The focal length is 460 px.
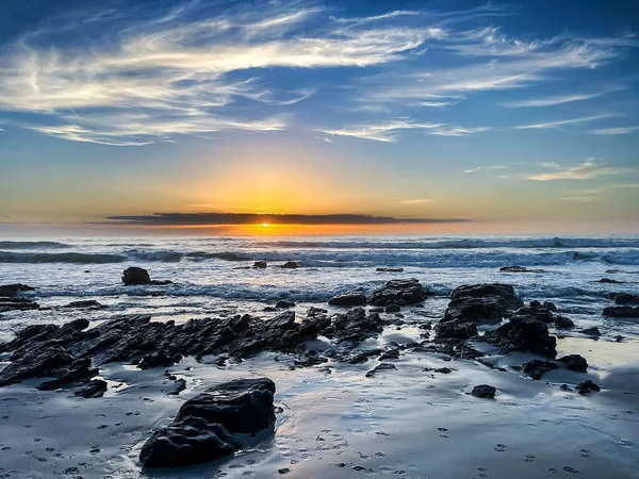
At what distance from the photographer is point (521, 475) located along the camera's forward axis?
5562mm

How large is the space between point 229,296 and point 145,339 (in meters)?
12.1

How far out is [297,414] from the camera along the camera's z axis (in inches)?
303

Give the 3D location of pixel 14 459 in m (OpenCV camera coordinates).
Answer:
(-3.99, 2.88, 6.06)

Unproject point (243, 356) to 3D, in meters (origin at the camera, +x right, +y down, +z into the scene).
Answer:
(-2.03, 3.10, 12.33)

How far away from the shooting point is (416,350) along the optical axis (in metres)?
12.3

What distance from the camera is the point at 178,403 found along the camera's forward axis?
8.32 m

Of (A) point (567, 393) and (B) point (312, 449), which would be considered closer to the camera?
(B) point (312, 449)

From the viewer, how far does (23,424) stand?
24.3 ft

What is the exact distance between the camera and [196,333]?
13781mm

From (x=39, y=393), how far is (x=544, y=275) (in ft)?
103

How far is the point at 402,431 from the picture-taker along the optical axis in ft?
22.5

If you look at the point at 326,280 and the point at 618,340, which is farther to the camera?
the point at 326,280

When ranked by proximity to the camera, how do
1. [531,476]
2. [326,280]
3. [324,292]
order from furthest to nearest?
[326,280] → [324,292] → [531,476]

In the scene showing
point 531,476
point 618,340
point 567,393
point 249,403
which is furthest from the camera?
point 618,340

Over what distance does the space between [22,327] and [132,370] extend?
8.43 meters

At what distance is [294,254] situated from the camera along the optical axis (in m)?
55.8

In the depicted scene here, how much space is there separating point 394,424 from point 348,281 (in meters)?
23.0

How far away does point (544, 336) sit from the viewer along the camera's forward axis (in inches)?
466

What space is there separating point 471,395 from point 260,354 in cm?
586

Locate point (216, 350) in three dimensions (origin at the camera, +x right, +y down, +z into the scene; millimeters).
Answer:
(-2829, 3064, 12758)

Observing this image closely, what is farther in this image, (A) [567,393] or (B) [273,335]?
(B) [273,335]

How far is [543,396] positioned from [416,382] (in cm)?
232
